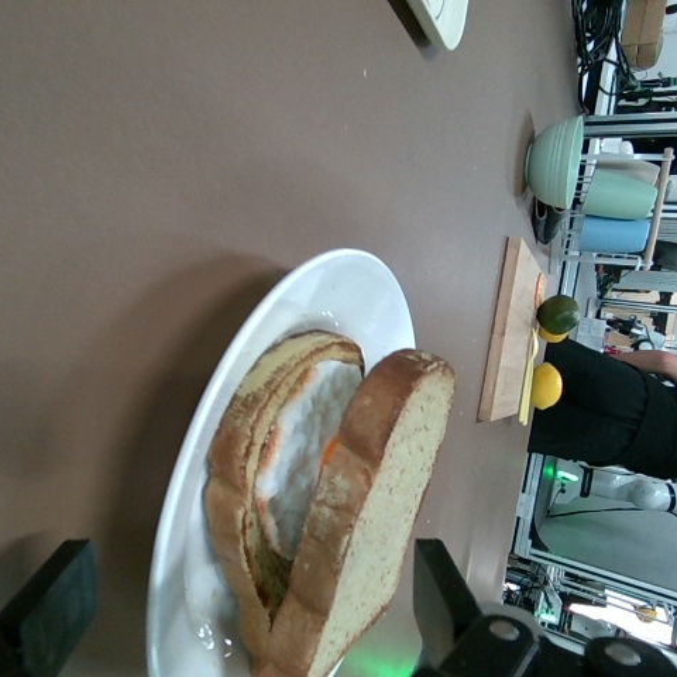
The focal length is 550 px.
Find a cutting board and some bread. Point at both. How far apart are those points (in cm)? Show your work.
Cutting board: pixel (515, 309), depth ≈ 73.4 cm
Bread: pixel (258, 571), depth ≈ 20.8 cm
Offset in the image plane ≈ 34.3 cm
Depth offset = 73.4 − 20.8 = 52.6 cm
Distance = √(offset in the image plane² + depth offset²) = √(34.3² + 52.6²) = 62.8 cm
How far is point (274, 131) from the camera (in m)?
0.225
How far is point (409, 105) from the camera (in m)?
0.346
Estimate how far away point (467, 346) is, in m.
0.578
